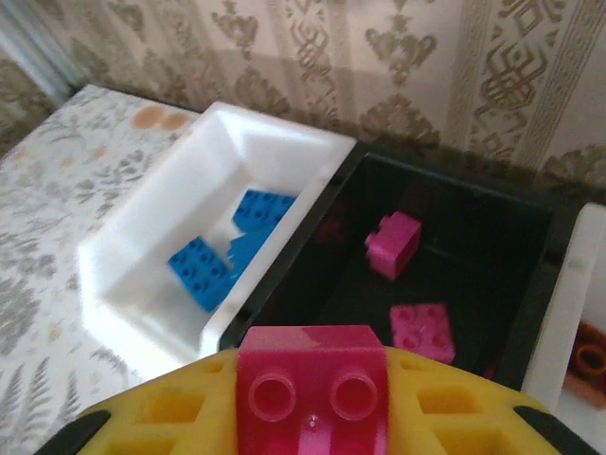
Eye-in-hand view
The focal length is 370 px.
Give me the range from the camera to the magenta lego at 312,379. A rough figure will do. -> Roughly 7 cm
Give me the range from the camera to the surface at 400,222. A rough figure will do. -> Roughly 24 cm
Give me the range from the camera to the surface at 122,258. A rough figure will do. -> Roughly 25 cm
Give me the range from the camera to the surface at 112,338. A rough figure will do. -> Roughly 24 cm
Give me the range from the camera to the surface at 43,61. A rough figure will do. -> Roughly 50 cm
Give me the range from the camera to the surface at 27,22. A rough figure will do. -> Roughly 46 cm
